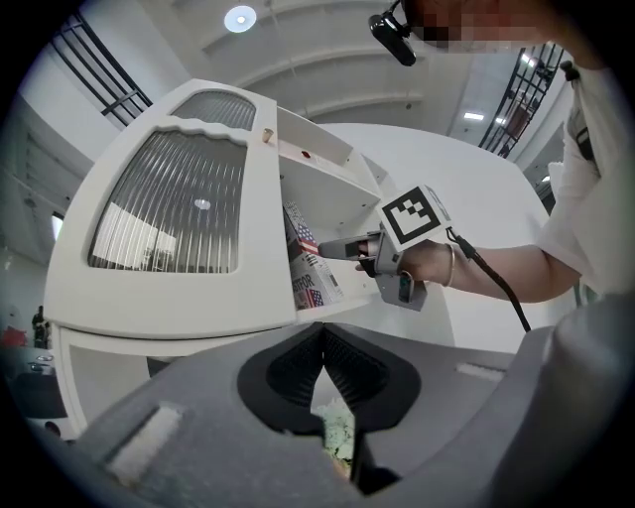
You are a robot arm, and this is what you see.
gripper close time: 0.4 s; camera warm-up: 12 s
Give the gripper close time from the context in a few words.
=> 0.4 s
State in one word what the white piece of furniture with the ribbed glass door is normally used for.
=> Storage
distance camera the spot at pixel (309, 268)
=> about 32.2 centimeters
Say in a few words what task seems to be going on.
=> Handling a box in a cabinet
how far is point (249, 354) from the spot at pixel (309, 268) in real life
=> about 25.9 centimeters
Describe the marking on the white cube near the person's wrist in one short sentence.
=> It has a black square marker with a blocky white pattern inside.
